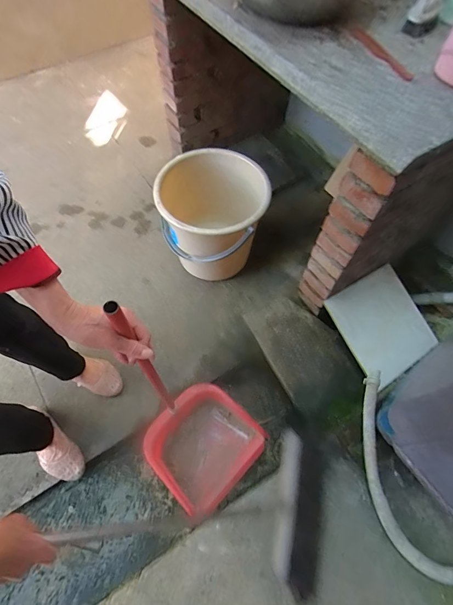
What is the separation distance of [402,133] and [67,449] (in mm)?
1099

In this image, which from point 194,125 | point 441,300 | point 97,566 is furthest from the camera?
point 194,125

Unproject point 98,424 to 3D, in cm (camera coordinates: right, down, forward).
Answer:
(-38.0, 36.0, 100.5)

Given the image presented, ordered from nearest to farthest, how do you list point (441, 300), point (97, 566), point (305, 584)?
point (305, 584)
point (97, 566)
point (441, 300)

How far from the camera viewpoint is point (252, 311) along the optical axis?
3.861 feet

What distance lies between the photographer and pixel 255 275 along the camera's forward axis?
1256 millimetres

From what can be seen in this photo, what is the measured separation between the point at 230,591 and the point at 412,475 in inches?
19.57

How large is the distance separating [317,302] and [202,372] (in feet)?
1.463

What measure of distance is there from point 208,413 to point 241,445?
0.126m

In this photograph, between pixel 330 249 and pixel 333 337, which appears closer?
pixel 330 249

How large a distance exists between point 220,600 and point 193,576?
7.1 centimetres

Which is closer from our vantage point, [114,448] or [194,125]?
[114,448]

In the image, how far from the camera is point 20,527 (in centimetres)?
42.6

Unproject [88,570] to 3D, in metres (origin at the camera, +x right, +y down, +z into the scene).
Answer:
(-0.356, 0.689, 0.872)

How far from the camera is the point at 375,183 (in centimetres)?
65.0

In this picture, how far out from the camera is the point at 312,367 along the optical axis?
107.6cm

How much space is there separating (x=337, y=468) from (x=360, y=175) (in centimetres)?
67.7

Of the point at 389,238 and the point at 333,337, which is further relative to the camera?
the point at 333,337

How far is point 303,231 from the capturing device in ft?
4.426

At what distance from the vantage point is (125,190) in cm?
150.0

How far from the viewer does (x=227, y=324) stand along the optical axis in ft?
3.841

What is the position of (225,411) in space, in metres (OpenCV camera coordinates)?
(-0.004, 0.312, 0.973)

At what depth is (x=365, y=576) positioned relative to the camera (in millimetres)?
731
